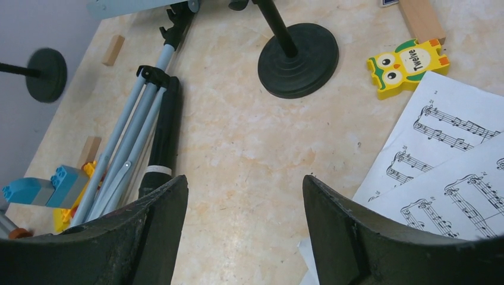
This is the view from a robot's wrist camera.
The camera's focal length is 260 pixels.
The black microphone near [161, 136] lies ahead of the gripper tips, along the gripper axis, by 7.1 inches.
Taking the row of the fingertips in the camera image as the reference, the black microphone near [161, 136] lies above it.
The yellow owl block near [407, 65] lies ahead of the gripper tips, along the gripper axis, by 6.1 inches.
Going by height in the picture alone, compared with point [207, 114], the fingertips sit lower.
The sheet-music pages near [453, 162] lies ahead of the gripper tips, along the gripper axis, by 2.3 inches.
